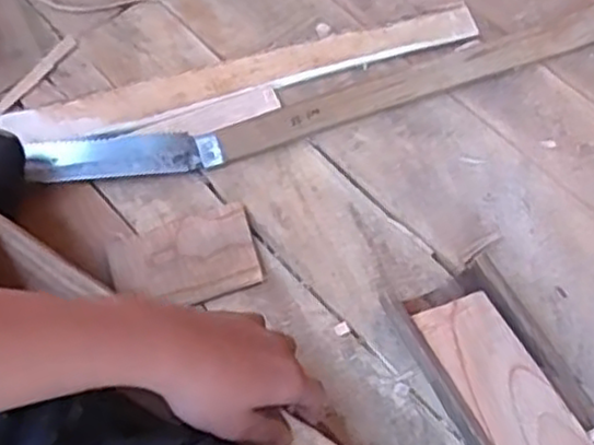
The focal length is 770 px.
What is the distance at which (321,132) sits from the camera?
26.62 inches

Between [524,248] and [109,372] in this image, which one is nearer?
[109,372]

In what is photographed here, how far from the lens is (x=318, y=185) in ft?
2.17

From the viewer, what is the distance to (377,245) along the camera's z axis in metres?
0.63

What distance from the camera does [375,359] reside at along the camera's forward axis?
590 mm

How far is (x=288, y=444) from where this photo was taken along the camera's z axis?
50.4 cm

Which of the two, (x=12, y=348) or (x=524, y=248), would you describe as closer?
(x=12, y=348)

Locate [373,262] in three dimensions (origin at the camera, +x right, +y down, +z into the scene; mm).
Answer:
(63, 33, 626)

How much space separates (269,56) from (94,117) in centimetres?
16.6

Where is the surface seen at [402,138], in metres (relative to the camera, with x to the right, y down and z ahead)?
(0.093, -0.075, 0.674)

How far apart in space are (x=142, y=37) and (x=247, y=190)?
0.654 ft

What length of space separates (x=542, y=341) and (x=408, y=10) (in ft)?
1.18

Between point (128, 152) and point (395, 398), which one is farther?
point (128, 152)

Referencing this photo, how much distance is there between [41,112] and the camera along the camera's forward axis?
69.7 cm

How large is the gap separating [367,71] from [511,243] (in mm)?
205

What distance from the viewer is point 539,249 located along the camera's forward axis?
2.031 ft

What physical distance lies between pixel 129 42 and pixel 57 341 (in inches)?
16.52

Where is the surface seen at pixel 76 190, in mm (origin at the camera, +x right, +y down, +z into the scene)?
(-191, -27, 672)

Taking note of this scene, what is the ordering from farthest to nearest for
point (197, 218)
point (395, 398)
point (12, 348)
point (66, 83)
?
1. point (66, 83)
2. point (197, 218)
3. point (395, 398)
4. point (12, 348)

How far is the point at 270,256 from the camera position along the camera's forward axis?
0.63 m

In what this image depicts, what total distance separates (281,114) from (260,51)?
0.238 ft

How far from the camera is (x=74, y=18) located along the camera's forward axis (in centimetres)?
75.8

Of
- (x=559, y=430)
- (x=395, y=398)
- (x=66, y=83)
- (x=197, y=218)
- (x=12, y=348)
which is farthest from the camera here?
(x=66, y=83)
